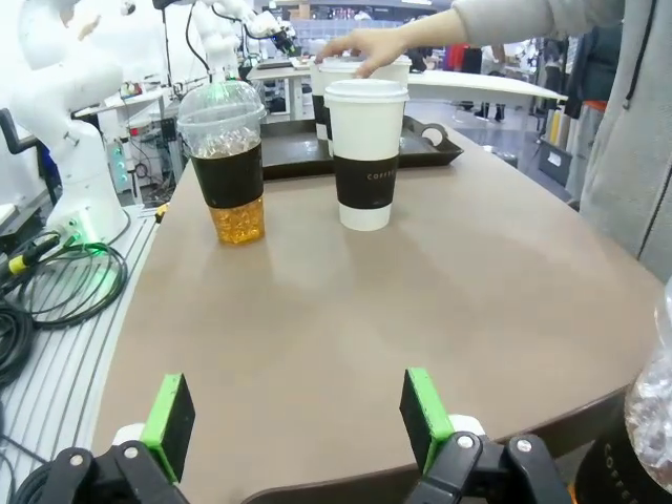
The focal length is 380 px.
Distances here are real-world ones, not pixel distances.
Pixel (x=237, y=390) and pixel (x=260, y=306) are 95 millimetres apart.
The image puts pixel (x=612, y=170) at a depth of 458 millimetres.
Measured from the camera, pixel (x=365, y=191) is 414 millimetres away.
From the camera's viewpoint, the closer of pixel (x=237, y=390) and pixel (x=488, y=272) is pixel (x=237, y=390).
